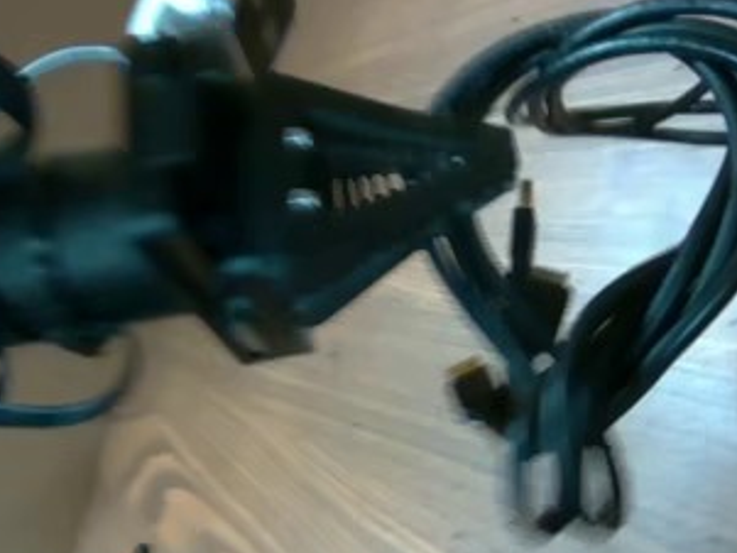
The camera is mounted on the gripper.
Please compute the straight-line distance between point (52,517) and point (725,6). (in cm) about 88.9 cm
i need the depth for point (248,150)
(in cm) about 22.6 cm
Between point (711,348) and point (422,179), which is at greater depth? point (711,348)
